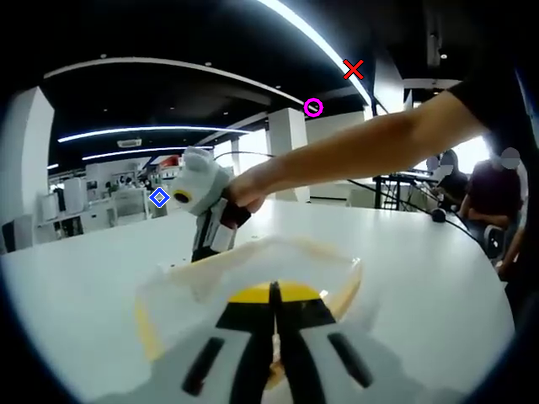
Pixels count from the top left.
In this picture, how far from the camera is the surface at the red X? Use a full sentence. The distance from the camera to the surface at the red X comes out to 2.31 m.
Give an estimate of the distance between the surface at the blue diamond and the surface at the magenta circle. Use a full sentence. The surface at the blue diamond and the surface at the magenta circle are 4.53 m apart.
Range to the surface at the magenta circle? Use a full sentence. The depth at the surface at the magenta circle is 4.53 m.
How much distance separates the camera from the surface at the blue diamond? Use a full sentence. The range from the camera to the surface at the blue diamond is 2.02 m.
